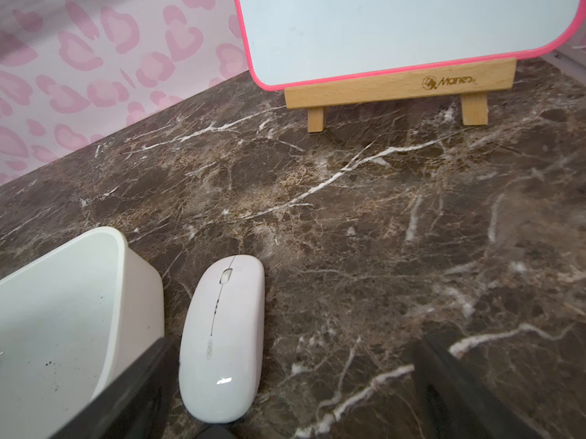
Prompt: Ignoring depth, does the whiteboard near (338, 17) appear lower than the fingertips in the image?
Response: no

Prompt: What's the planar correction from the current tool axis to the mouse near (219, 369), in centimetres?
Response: left by 4.7 cm; down by 8.1 cm

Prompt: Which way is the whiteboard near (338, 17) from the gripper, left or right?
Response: right

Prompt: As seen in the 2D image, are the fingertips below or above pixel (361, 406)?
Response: above

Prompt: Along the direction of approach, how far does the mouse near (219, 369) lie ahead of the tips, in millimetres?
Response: 47 mm

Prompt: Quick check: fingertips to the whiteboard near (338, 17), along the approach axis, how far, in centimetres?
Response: 22.8 cm

